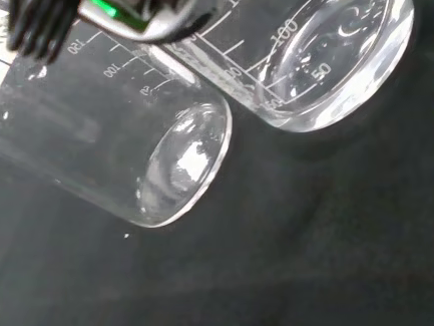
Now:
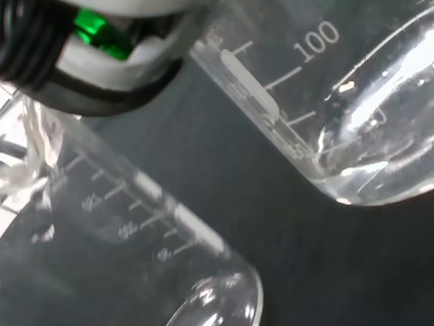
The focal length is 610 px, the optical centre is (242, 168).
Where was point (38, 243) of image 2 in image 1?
[35, 79]
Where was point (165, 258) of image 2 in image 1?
[148, 93]
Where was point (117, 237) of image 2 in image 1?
[103, 76]
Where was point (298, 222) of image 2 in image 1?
hidden
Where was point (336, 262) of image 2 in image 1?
hidden
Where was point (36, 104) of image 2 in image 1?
out of view
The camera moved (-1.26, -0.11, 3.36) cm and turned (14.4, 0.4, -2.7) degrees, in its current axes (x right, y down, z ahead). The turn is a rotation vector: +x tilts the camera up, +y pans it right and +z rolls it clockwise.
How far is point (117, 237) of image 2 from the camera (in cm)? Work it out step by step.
Match in image 1: (103, 76)
Lens distortion: small
With the camera's turn undone = (103, 76) rotated by (-14.4, -0.4, 2.7) degrees = (100, 224)
Parallax in x = 100 - 117 = -17 px
Pixels from centre = 100 - 242 = -142 px
Depth = (focal length * move right - pixels from centre * move ahead) / parallax = (610 * (-1.26) - (-142) * 3.36) / (-17) = (-768.6 - (-477.12)) / (-17) = -291.48 / (-17) = 17.1 cm
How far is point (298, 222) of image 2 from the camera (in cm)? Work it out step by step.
Match in image 1: hidden, so can't triangulate
Estimated depth ~ 21.4 cm
